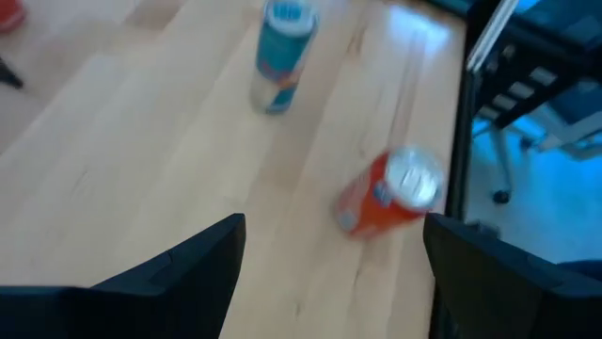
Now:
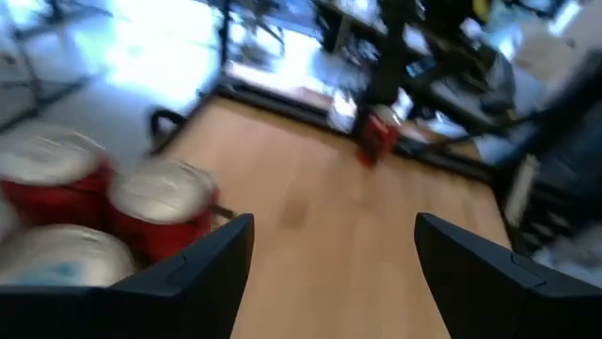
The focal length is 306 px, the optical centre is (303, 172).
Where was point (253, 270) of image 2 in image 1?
[69, 69]
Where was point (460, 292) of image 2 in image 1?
on the gripper
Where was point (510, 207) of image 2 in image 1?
[478, 45]
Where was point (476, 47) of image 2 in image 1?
out of view
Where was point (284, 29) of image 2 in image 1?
out of view
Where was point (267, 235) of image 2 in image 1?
[105, 32]
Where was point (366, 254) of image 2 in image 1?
[242, 72]
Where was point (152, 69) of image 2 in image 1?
out of view
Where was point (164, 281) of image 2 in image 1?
on the gripper
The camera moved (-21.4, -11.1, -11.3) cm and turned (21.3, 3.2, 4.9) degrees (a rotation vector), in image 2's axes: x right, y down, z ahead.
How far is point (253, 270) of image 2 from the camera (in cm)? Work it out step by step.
Match in image 1: (69, 69)
Lens distortion: small
Without the rotation = (69, 69) rotated by (-21.3, -3.2, -4.9) degrees = (48, 205)
Shift in x = 48 - 253 = -205 px
Pixels from centre = 48 - 303 = -255 px
Depth = (focal length * move right - pixels from centre * move ahead) / shift = (306 * (-21.4) - (-255) * (-11.3)) / (-205) = (-6548.4 - 2881.5) / (-205) = -9429.9 / (-205) = 46.0 cm
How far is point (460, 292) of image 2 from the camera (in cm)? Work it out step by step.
Match in image 1: it moves with the camera, so can't triangulate
Depth ~ 7.8 cm
